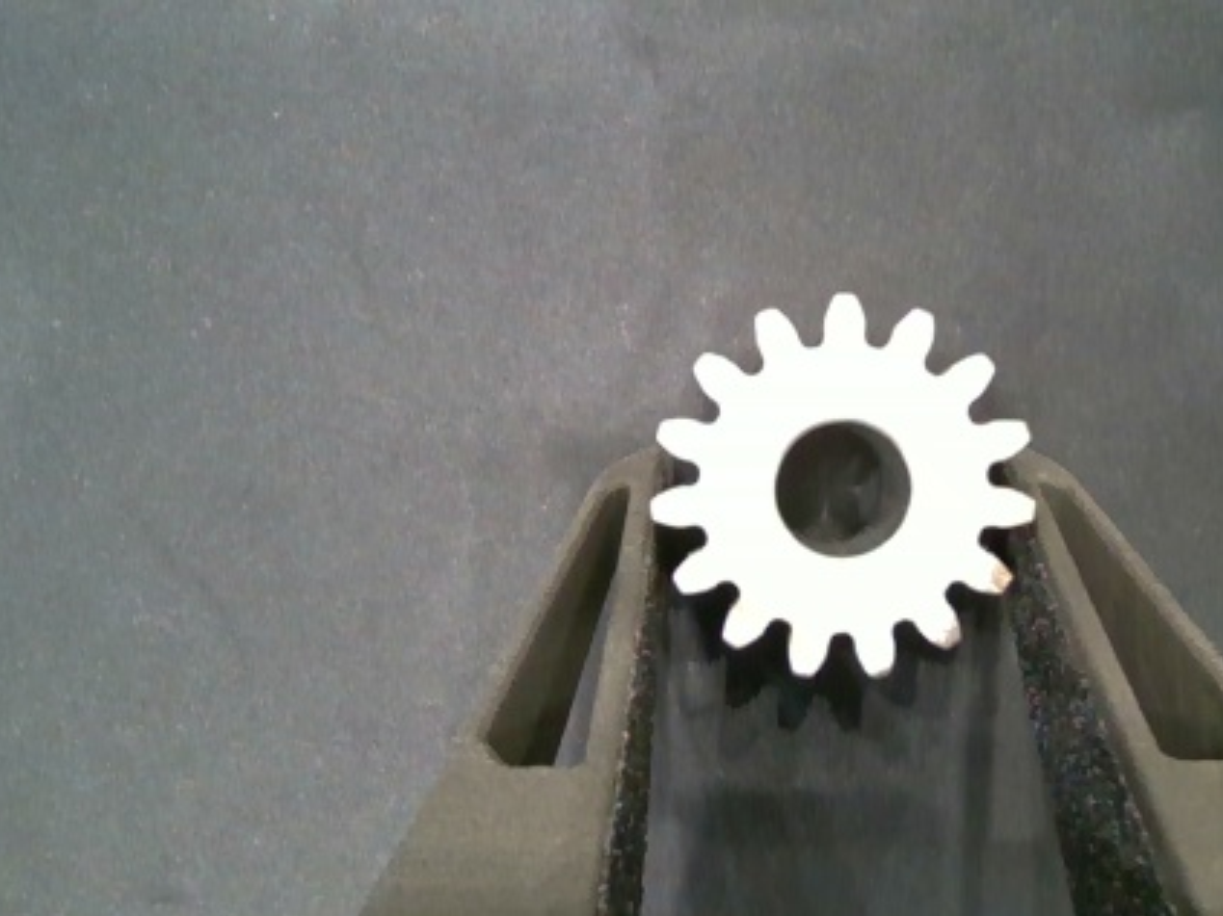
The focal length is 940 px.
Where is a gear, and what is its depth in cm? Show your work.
Location: (845, 394)
Edges: (842, 296), (842, 634)
Span in the image = 634 - 296 = 338 px
Actual span ≈ 3.8 cm
Distance from the camera = focal length · actual span / span in the image = 940 · 3.8 / 338 = 10.6 cm
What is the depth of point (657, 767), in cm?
12.9
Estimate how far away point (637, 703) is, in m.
0.084
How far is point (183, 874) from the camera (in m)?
0.131
